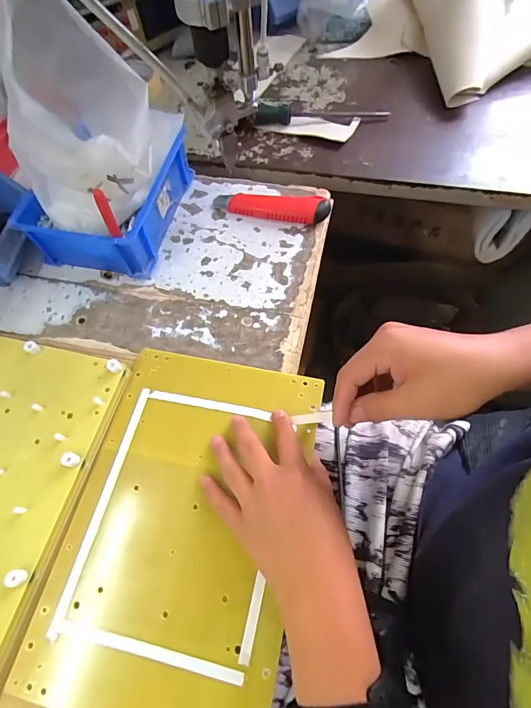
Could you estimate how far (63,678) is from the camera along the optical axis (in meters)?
0.274

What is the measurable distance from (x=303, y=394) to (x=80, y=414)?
21.4cm

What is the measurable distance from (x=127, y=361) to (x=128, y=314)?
0.060 meters

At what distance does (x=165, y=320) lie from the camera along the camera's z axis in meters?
0.421

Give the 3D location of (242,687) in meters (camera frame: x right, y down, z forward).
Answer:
(-0.017, 0.243, 0.264)

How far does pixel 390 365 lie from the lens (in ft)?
0.849

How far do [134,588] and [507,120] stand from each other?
0.760m

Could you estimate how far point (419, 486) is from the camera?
39.3cm

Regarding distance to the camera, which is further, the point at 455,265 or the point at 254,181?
the point at 455,265

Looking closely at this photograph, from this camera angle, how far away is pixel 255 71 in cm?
33.3

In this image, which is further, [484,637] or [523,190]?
[523,190]

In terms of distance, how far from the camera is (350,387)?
274 millimetres

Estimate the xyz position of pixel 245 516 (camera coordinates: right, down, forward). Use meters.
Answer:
(-0.015, 0.127, 0.287)

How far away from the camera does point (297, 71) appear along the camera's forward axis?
641 millimetres

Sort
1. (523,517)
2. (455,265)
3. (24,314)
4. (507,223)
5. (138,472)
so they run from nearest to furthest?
(523,517)
(138,472)
(24,314)
(507,223)
(455,265)

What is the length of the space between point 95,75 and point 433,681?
65.5cm

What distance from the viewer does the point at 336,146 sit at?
0.546 metres

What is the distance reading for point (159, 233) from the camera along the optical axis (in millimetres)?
466

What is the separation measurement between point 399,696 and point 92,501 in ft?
0.894

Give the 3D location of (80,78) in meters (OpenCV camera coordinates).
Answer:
(-0.200, -0.298, 0.422)

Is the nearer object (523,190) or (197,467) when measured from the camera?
(197,467)

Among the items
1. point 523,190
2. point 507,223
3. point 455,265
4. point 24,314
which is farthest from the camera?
point 455,265

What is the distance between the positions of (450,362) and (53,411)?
0.345 m
